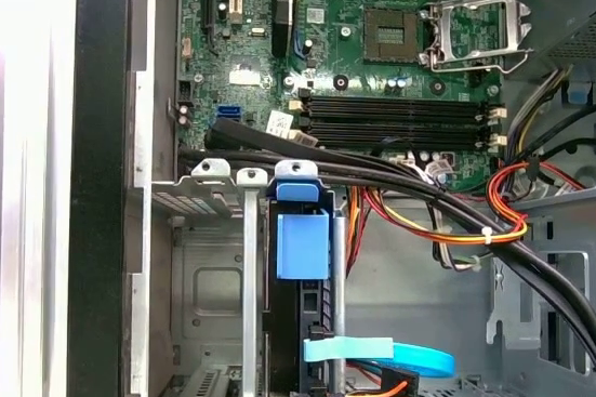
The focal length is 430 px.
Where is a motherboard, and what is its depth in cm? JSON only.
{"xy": [323, 52], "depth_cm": 32.1}
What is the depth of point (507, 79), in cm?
34.1
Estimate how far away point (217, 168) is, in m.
0.171
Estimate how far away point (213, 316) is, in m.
0.323
